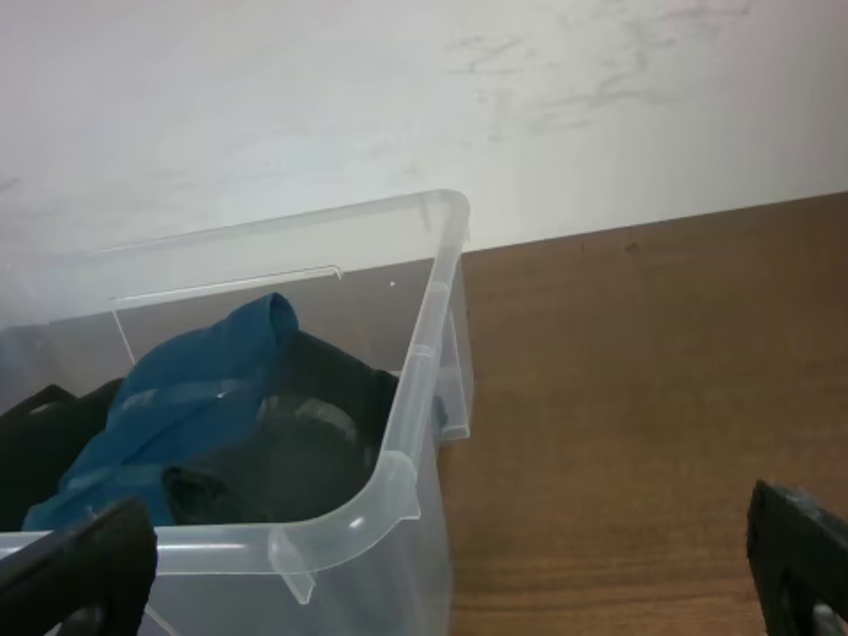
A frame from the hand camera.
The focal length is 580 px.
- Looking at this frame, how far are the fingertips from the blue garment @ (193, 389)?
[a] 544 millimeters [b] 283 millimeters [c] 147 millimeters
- [b] 283 millimeters
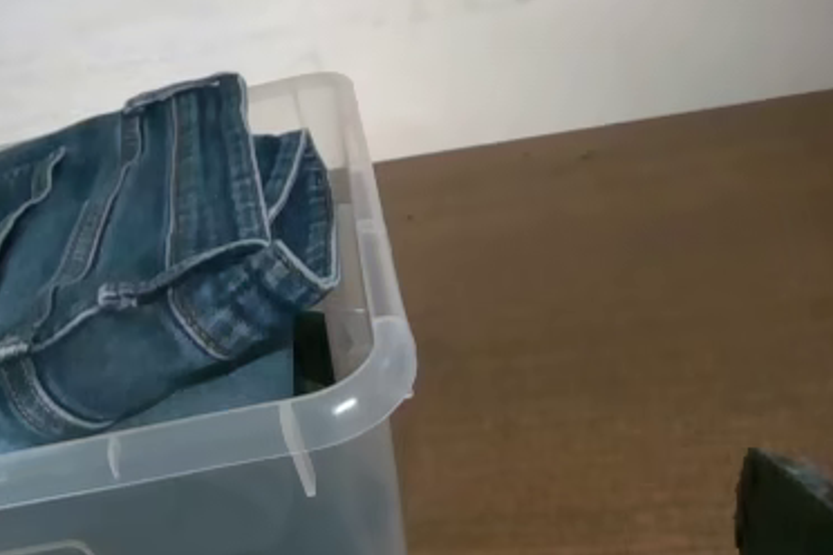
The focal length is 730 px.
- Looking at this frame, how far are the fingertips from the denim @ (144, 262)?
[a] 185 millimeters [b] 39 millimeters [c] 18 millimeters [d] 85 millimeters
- [a] 185 millimeters
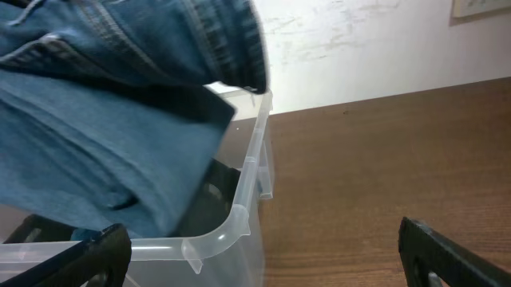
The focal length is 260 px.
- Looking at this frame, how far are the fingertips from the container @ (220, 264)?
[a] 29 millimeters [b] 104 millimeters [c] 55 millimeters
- [b] 104 millimeters
